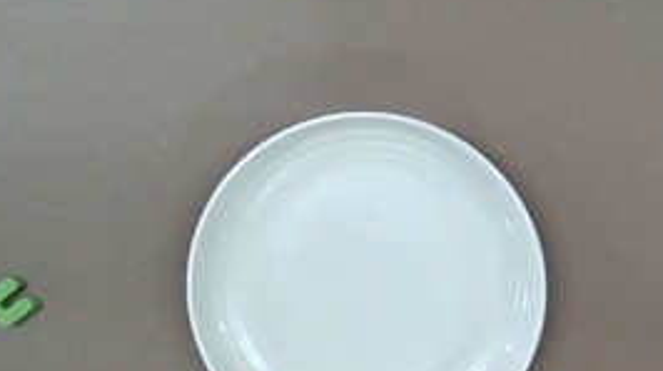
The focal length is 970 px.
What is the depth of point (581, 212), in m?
0.548
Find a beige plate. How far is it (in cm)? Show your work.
Location: (367, 285)
Edges: (185, 288), (547, 288)
Apparent size = 547 - 185 = 362 px
Actual size ≈ 20.1 cm
Depth = focal length × actual size / apparent size = 970 × 20.1 / 362 = 53.9 cm
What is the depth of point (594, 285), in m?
0.554
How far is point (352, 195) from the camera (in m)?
0.541
